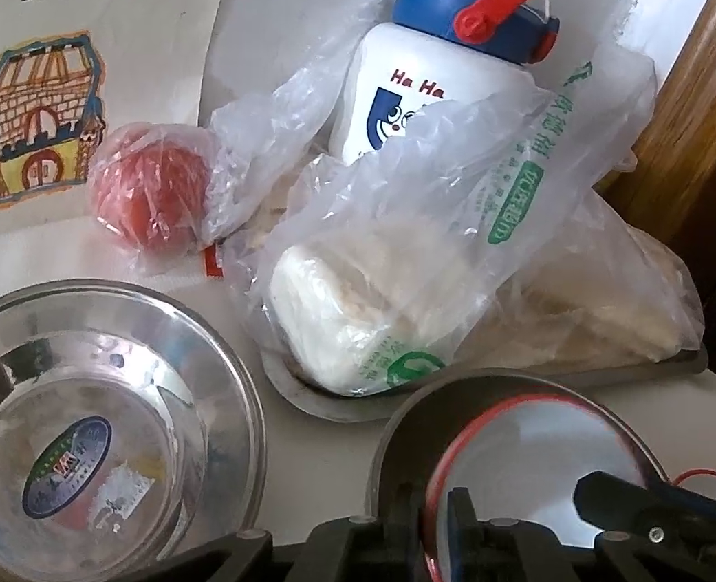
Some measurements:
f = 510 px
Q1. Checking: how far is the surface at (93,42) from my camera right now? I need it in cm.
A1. 24.6 centimetres

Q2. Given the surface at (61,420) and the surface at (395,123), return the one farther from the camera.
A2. the surface at (395,123)

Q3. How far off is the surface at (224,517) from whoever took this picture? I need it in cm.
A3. 15.5 centimetres

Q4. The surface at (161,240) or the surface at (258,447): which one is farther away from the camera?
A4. the surface at (161,240)

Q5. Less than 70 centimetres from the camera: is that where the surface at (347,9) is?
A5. yes

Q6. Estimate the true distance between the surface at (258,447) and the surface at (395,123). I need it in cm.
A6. 18.6 centimetres

